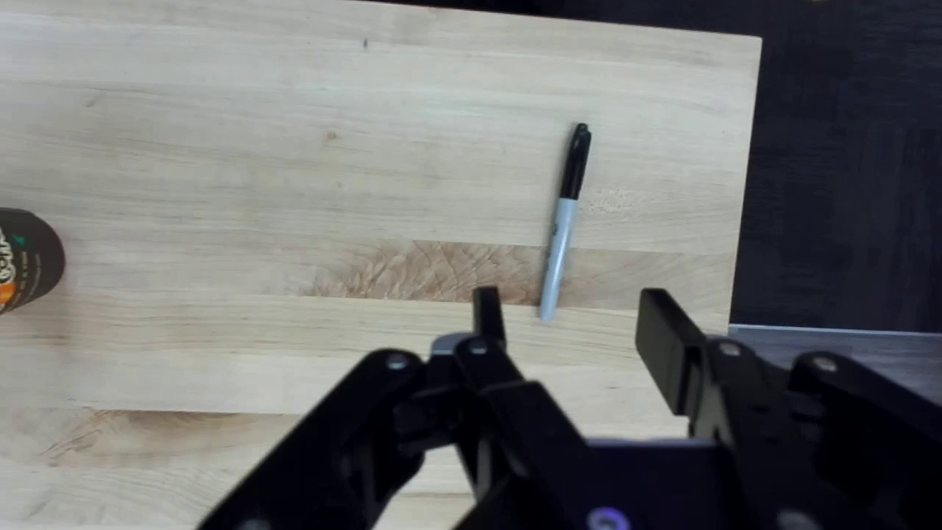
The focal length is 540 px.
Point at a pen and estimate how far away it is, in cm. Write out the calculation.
Location: (577, 157)
Endpoints: (543, 319), (584, 123)
Span in pixels = √((584 - 543)² + (319 - 123)²) = 200 px
Physical span ≈ 13.6 cm
Depth = focal length × physical span / span in pixels = 540 × 13.6 / 200 = 36.7 cm
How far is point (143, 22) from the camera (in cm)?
33.7
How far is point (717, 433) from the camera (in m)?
0.103
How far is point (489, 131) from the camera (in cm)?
36.1
